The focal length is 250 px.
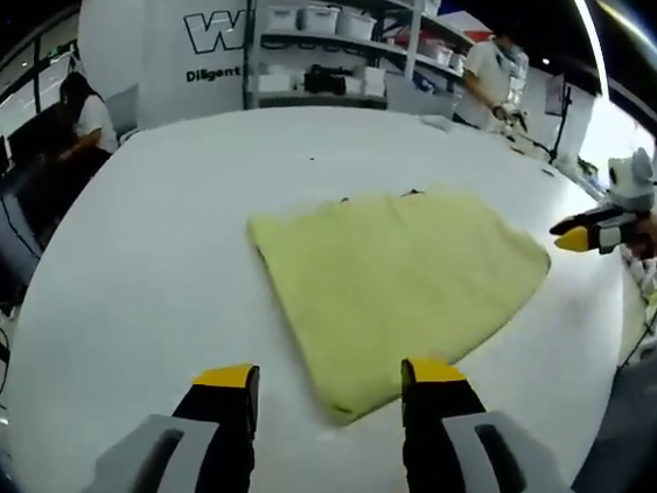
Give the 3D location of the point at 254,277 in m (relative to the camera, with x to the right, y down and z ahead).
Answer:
(-0.065, 0.027, 0.210)

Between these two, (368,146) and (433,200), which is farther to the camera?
(368,146)

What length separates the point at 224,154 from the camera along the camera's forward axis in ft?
1.40

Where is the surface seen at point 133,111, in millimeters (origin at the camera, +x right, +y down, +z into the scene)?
(-1428, -1018, 1196)

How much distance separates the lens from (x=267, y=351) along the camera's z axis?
0.525 feet

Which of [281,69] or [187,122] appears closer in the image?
[187,122]

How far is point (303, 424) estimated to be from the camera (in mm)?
123

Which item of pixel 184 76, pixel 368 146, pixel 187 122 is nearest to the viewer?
pixel 368 146

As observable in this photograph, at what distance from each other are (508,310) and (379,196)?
0.725 ft

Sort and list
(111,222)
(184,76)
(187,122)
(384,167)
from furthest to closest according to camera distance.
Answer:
1. (184,76)
2. (187,122)
3. (384,167)
4. (111,222)

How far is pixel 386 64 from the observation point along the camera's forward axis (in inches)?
93.09

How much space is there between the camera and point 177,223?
257mm

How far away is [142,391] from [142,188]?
1.103 feet

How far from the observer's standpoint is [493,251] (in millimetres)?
273

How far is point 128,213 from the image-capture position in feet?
0.88

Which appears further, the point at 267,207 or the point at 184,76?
the point at 184,76

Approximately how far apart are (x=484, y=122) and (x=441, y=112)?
0.32 m

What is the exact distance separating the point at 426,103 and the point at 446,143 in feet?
3.02

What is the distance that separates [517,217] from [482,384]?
36.5 centimetres

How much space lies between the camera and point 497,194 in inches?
17.08

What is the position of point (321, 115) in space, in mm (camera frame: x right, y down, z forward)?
(-21, -451, 767)

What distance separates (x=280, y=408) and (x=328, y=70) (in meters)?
2.94

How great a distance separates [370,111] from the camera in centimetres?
94.6
